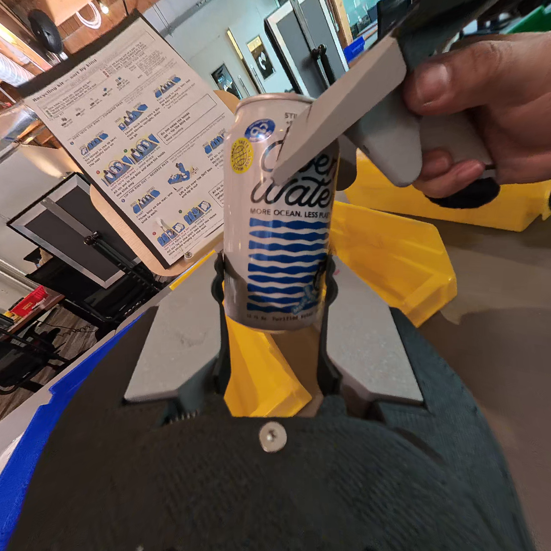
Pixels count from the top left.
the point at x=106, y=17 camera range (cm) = 398.3
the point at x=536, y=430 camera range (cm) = 15.7
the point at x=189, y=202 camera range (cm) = 44.1
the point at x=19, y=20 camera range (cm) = 297.6
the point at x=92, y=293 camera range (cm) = 192.2
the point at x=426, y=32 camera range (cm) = 8.6
